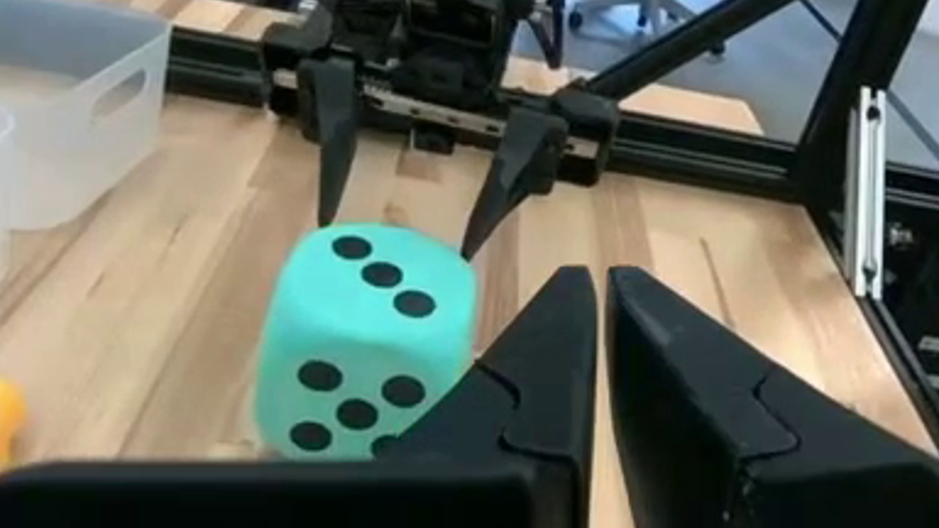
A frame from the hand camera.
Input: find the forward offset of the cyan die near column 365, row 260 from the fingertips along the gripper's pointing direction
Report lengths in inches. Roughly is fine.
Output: 7 in.
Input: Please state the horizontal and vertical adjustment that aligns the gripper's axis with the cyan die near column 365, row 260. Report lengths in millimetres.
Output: It's 77 mm to the left and 85 mm down in the gripper's frame.
